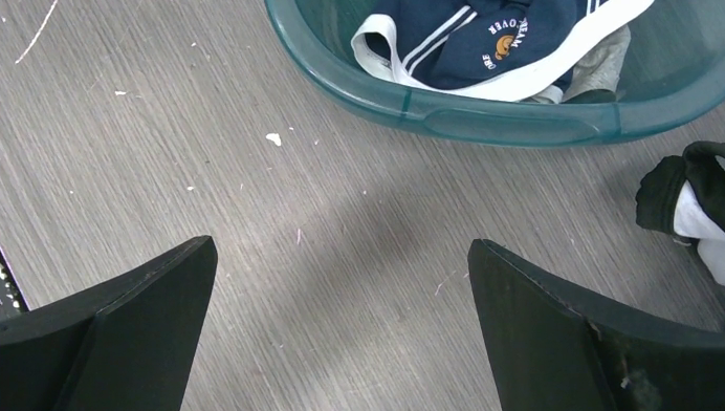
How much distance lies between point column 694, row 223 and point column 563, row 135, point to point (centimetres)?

Roughly 8 centimetres in a straight line.

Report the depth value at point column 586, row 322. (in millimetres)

Depth: 81 millimetres.

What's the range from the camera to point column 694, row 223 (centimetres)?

22 centimetres or so.

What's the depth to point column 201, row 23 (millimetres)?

293 millimetres.

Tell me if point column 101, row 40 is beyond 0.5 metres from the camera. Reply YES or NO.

NO.

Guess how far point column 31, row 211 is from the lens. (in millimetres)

Roughly 285 millimetres from the viewpoint.

